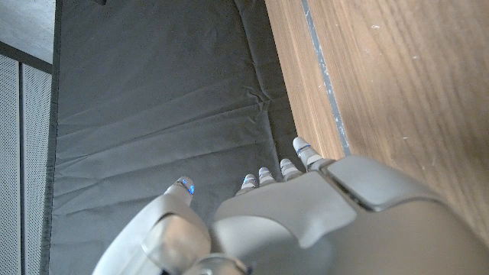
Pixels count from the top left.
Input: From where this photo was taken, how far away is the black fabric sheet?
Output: Estimated at 56.5 cm.
